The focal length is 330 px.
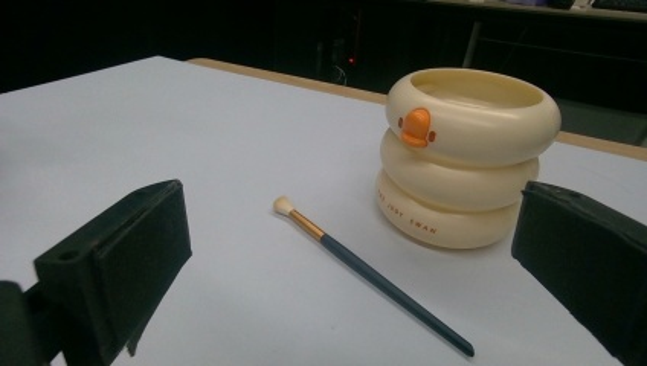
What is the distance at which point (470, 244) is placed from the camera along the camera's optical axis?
21.3cm

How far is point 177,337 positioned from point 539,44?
168.1 centimetres

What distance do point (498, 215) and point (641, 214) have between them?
6.26 inches

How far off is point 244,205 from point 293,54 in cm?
140.3

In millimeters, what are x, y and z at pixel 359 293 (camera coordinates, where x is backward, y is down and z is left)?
(-196, 66, -22)

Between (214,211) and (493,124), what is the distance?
0.652ft

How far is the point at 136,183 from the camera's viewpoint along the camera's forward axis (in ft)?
0.922

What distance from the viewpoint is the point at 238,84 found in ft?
1.661

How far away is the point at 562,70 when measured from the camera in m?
1.366

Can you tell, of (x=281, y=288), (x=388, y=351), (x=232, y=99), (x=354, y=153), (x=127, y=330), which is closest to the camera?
(x=127, y=330)

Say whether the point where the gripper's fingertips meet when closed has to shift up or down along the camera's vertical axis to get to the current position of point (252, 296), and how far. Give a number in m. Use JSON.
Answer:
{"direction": "down", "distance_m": 0.060}

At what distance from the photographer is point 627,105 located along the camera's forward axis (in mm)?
1288

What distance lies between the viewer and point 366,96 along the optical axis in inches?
20.61

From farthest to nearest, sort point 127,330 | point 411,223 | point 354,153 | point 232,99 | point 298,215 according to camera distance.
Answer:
point 232,99
point 354,153
point 298,215
point 411,223
point 127,330

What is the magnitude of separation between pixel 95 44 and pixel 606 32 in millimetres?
1551

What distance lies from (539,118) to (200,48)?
1.519 metres

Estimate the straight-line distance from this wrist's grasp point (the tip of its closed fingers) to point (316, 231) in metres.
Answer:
0.120

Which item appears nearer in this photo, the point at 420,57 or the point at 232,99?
the point at 232,99

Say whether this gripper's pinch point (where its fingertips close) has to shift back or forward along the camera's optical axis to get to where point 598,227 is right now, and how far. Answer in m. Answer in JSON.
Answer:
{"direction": "back", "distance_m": 0.049}

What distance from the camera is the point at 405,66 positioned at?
5.305 ft

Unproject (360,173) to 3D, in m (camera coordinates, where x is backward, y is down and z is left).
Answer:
(-0.307, -0.009, -0.035)

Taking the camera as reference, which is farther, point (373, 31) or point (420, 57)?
point (373, 31)

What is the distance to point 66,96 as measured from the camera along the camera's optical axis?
1.450 feet

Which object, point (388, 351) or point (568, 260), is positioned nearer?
point (568, 260)

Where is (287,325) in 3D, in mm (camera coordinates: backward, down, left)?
(-178, 77, 19)

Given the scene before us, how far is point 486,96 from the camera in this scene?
23.9 cm

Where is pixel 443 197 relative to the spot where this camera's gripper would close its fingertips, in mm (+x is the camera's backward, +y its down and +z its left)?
(-85, 2, -63)
